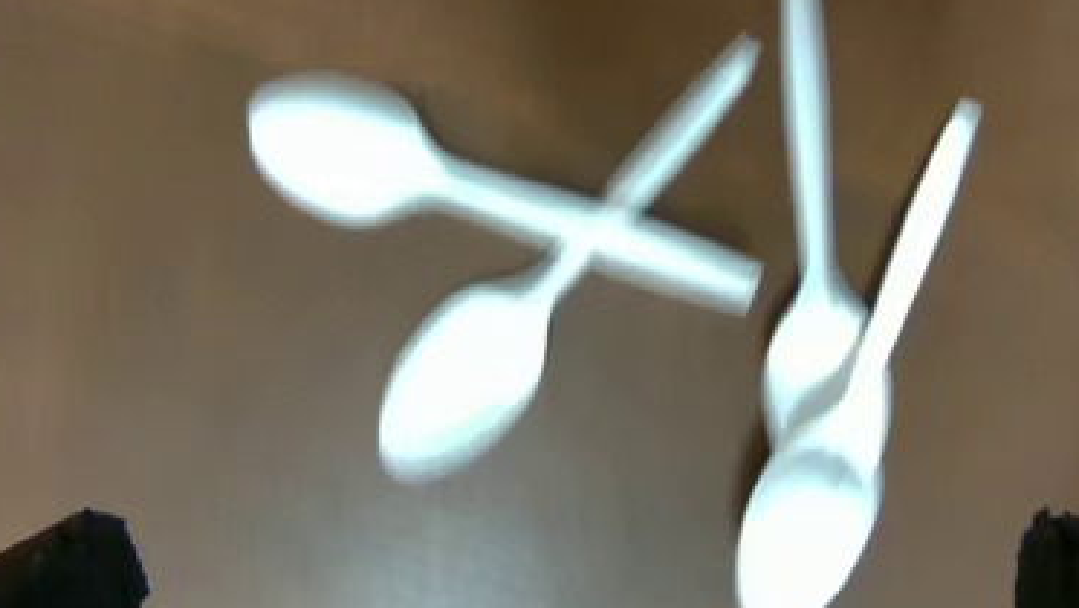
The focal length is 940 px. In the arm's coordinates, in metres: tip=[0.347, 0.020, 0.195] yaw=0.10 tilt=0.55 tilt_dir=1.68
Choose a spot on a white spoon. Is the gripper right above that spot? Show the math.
White spoon: at (467, 372)
Spot straight below the gripper: (563, 403)
Error right in the picture ≈ -0.029 m
Error up in the picture ≈ 0.010 m
Picture right, in the arm's axes = (cos(yaw), sin(yaw)) = (cos(0.10), sin(0.10)) = (0.995, 0.100)
Picture up, in the arm's axes = (-sin(yaw), cos(yaw)) = (-0.100, 0.995)
Move = error right × picture right + error up × picture up = -0.029 × (0.995, 0.100) + 0.010 × (-0.100, 0.995) = (-0.030, 0.007) m
New position = tip + move = (0.347, 0.020) + (-0.030, 0.007) = (0.317, 0.027) m
Length of the move = √((-0.030)² + 0.007²) = 0.031 m
Lined up (within 0.02 m)? 0.031 ≥ 0.02, so no
